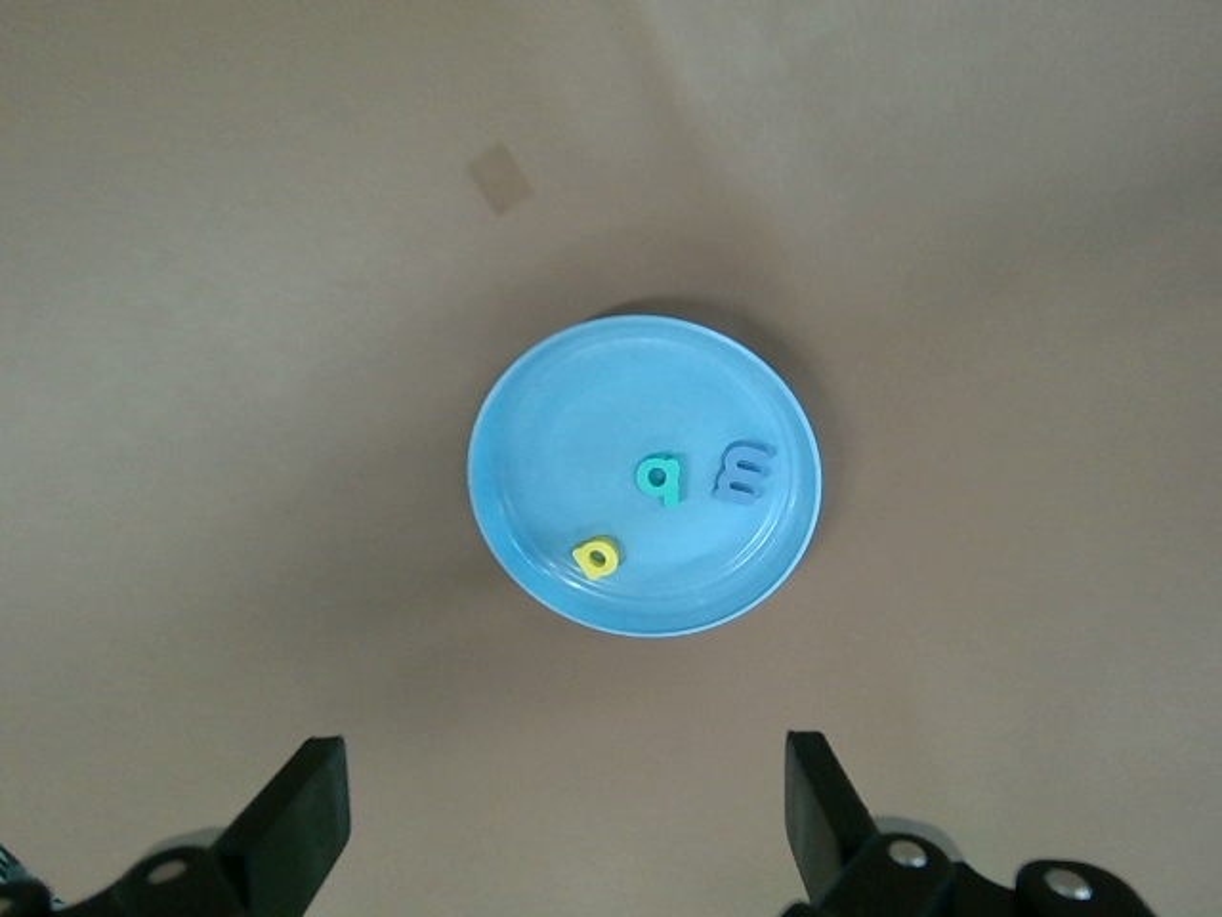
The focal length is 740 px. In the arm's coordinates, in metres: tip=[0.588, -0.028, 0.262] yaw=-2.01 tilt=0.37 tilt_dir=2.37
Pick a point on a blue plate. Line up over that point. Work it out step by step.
Blue plate: at (642, 447)
Spot straight below the gripper: (656, 374)
Error right in the image: about -0.007 m
Error up in the image: about -0.043 m
Image right, in the arm's axes = (cos(yaw), sin(yaw)) = (cos(-2.01), sin(-2.01)) = (-0.425, -0.905)
Image up, in the arm's axes = (-sin(yaw), cos(yaw)) = (0.905, -0.425)
Move = error right * image right + error up * image up = -0.007 * (-0.425, -0.905) + (-0.043) * (0.905, -0.425) = (-0.036, 0.025) m
New position = tip + move = (0.588, -0.028) + (-0.036, 0.025) = (0.552, -0.003) m
Length of the move = sqrt((-0.036)^2 + 0.025^2) = 0.044 m
Already lined up (within 0.02 m)? 0.044 >= 0.02, so no
